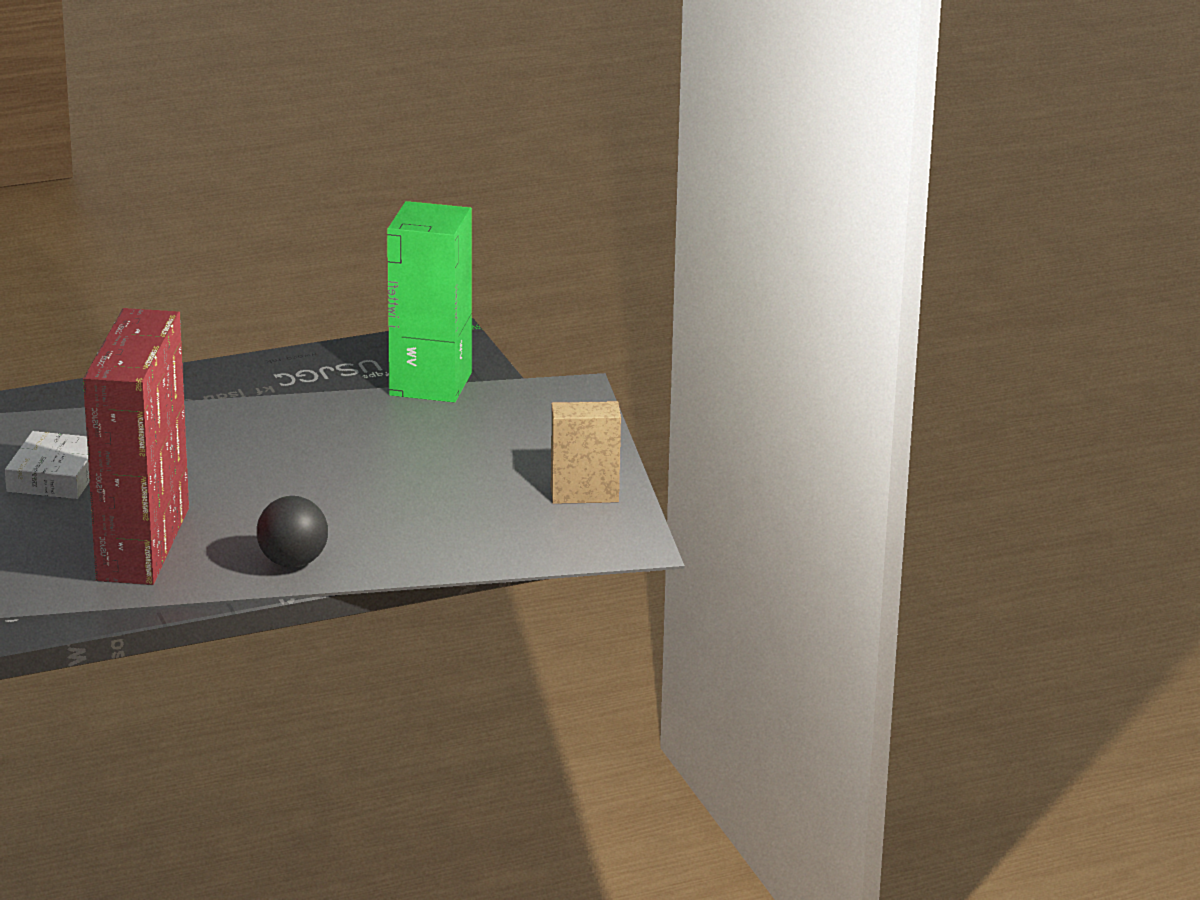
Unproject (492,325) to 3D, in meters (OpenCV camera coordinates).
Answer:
(-0.162, -0.188, 4.961)

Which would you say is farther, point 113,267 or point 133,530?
point 113,267

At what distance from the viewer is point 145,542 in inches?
118.55

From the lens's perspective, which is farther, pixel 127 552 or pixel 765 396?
pixel 765 396

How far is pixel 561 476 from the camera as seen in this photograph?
317.0 centimetres

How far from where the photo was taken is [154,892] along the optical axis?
365.6 cm

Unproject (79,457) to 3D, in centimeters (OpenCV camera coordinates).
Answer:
(-50.6, 0.7, 319.6)

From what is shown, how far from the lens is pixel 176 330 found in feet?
10.03

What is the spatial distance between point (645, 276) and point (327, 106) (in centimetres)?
87.8

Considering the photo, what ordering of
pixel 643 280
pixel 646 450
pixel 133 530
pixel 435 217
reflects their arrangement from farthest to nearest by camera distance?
pixel 643 280, pixel 646 450, pixel 435 217, pixel 133 530

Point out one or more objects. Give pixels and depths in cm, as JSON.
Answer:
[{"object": "ball", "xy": [292, 531], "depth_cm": 302.5}]

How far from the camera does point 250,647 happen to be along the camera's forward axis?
13.527ft

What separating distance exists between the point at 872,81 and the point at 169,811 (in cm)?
128.4

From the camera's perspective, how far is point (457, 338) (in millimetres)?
3348

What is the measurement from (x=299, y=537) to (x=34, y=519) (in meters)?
0.29

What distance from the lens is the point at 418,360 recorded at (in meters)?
3.36

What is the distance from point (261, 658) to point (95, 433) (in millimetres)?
1170

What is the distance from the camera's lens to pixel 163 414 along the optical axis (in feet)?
9.93
